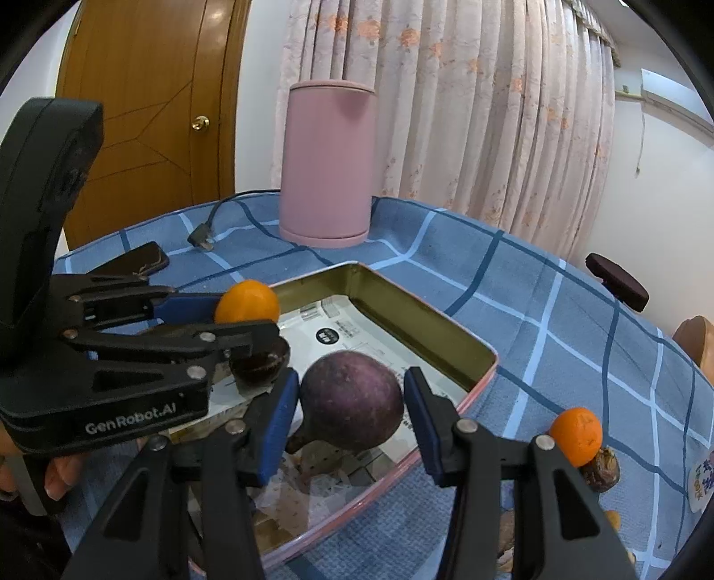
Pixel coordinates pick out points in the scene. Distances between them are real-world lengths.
Judging from the image, how far is the spot at pixel (307, 97) from the spot at pixel (309, 515)? Tell me briefly. -> Straight line: 39.1 centimetres.
From the camera, how far is the spot at pixel (309, 515)? Answer in a sentence. -> The camera is 10.9 centimetres from the spot at pixel (309, 515).
Which lies at the greater depth: the spot at pixel (372, 301) or the spot at pixel (307, 438)? Answer in a sentence. -> The spot at pixel (372, 301) is farther.
quick check: the spot at pixel (262, 250) or the spot at pixel (552, 188) closer to cam? Answer in a sentence. -> It's the spot at pixel (262, 250).
camera to the spot at pixel (307, 97) distance pls
Answer in a sentence. -> I'd estimate 25.8 centimetres.
